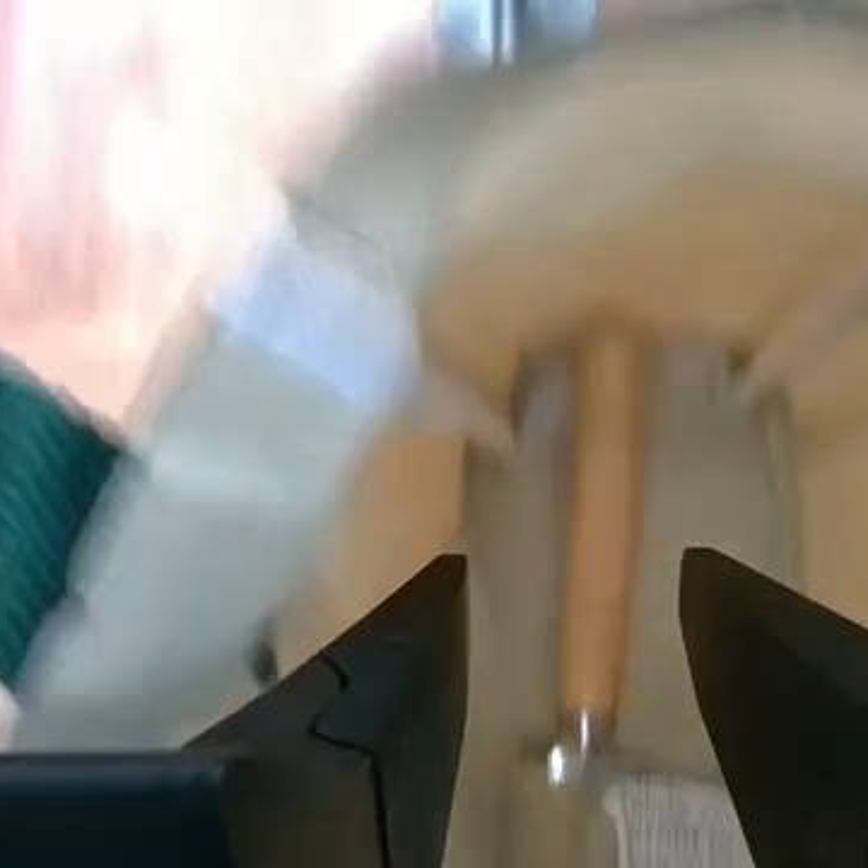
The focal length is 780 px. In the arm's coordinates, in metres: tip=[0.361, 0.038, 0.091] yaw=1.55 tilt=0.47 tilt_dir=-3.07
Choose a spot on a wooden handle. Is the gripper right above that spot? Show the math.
Wooden handle: pixel (599, 522)
Spot straight below the gripper: (555, 560)
Gap right in the picture ≈ 0.012 m
Gap up in the picture ≈ 0.010 m
Picture right, in the arm's axes = (cos(yaw), sin(yaw)) = (cos(1.55), sin(1.55)) = (0.021, 1.000)
Picture up, in the arm's axes = (-sin(yaw), cos(yaw)) = (-1.000, 0.021)
Move = gap right × picture right + gap up × picture up = 0.012 × (0.021, 1.000) + 0.010 × (-1.000, 0.021) = (-0.010, 0.012) m
New position = tip + move = (0.361, 0.038) + (-0.010, 0.012) = (0.351, 0.050) m
Length of the move = √((-0.010)² + 0.012²) = 0.016 m
Lined up (within 0.02 m)? 0.016 < 0.02, so yes
